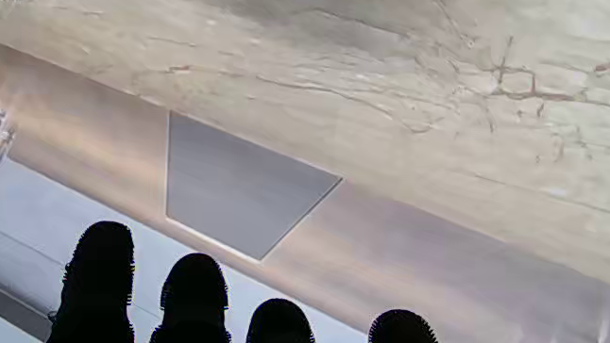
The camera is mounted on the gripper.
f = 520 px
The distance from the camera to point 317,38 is 0.263 m.
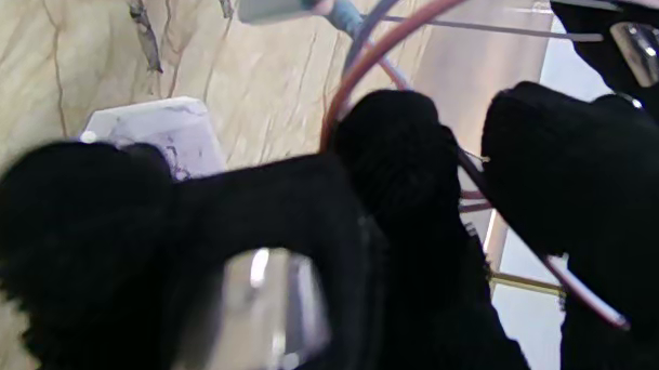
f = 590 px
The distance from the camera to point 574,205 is 0.081 m.
